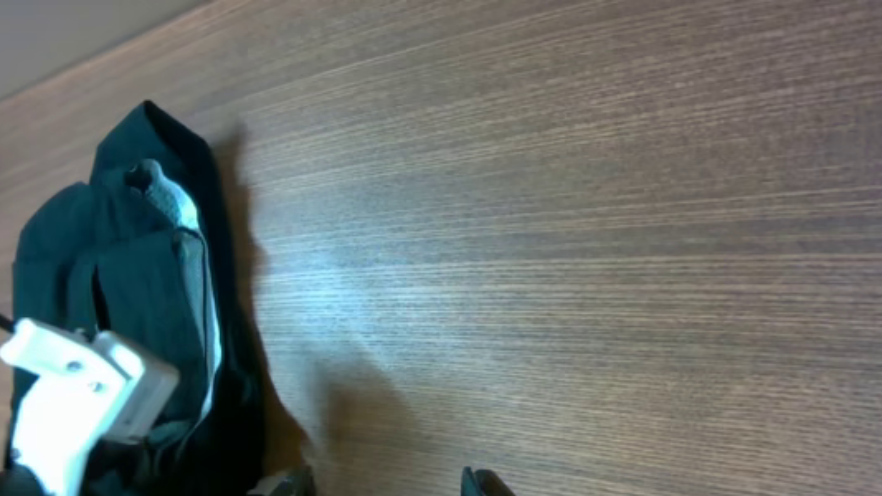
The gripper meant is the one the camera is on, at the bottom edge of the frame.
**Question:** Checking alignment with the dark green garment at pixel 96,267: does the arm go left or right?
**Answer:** Left

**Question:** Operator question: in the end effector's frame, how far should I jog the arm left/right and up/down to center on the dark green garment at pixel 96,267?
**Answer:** Left 9.0 in, down 2.9 in

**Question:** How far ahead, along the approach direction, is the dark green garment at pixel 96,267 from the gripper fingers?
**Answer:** 11.7 in

